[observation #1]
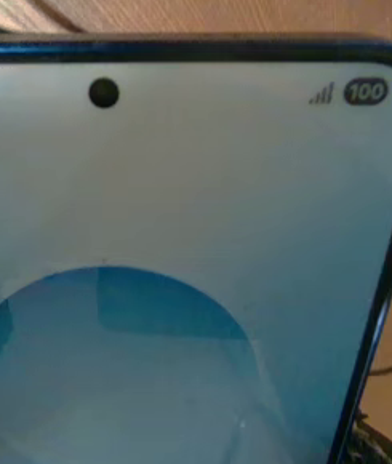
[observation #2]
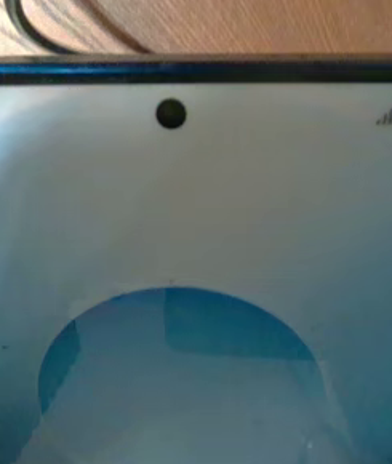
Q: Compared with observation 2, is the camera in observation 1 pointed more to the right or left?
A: Right.
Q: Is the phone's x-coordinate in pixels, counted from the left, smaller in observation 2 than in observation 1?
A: No.
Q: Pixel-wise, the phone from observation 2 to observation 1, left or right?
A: Left.
